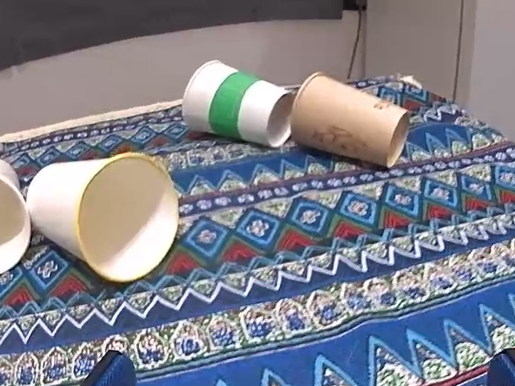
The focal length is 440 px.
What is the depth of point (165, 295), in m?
0.24
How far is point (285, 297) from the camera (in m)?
0.24
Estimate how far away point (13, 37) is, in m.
0.88
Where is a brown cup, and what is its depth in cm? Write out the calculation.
Location: (336, 118)
Edges: (338, 153), (359, 90)
Size in pixels = √((359 - 338)² + (153 - 90)²) = 66 px
True size ≈ 5.7 cm
Distance = focal length · true size / size in pixels = 440 · 5.7 / 66 = 38.0 cm
